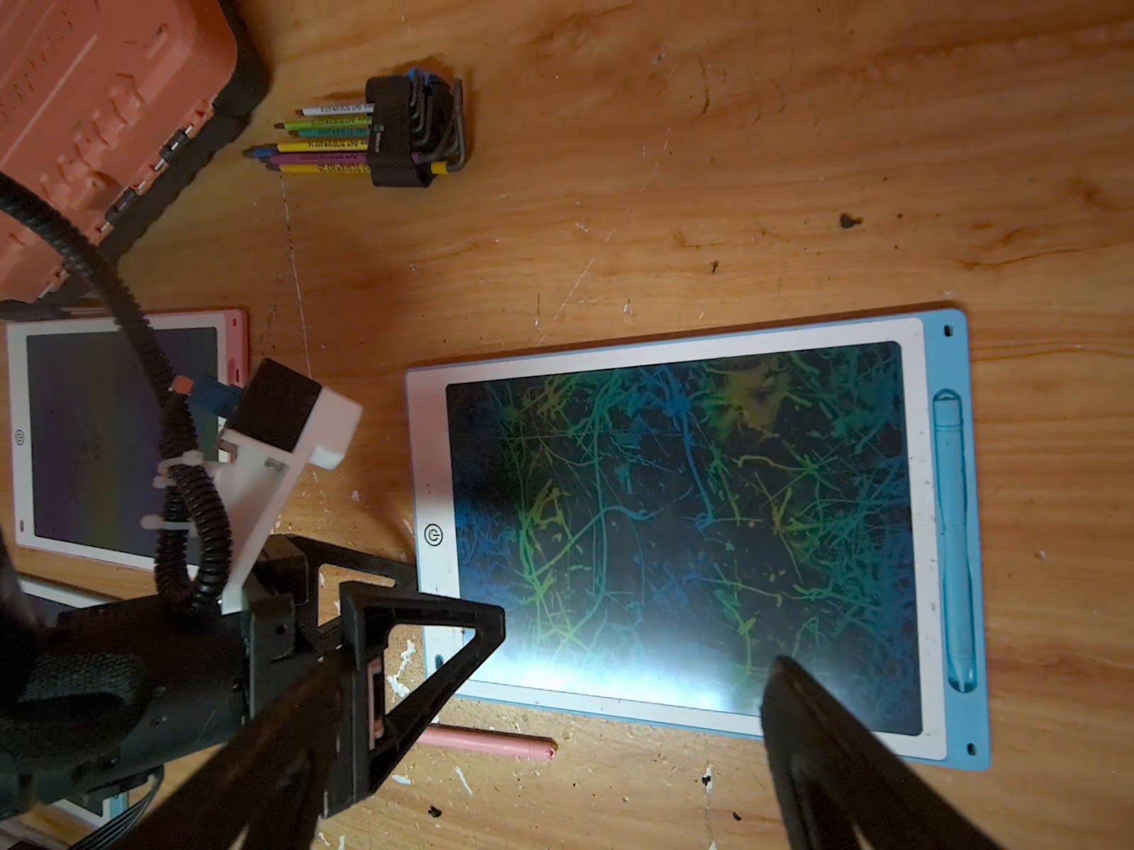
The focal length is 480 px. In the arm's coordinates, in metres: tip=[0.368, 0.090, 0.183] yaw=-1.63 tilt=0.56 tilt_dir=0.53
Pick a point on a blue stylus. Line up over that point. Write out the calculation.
Blue stylus: at (954, 537)
Going straight down, the gripper lands at: (659, 520)
Gap right in the image ≈ 0.126 m
Gap up in the image ≈ 0.002 m
Image right, in the arm's axes = (cos(yaw), sin(yaw)) = (cos(-1.63), sin(-1.63)) = (-0.059, -0.998)
Image up, in the arm's axes = (-sin(yaw), cos(yaw)) = (0.998, -0.059)
Move = gap right · image right + gap up · image up = 0.126 · (-0.059, -0.998) + 0.002 · (0.998, -0.059) = (-0.005, -0.126) m
Target = tip + move = (0.368, 0.090) + (-0.005, -0.126) = (0.363, -0.036) m
Length of the move = √((-0.005)² + (-0.126)²) = 0.126 m
Lined up before moving (within 0.02 m)? 0.126 ≥ 0.02, so no
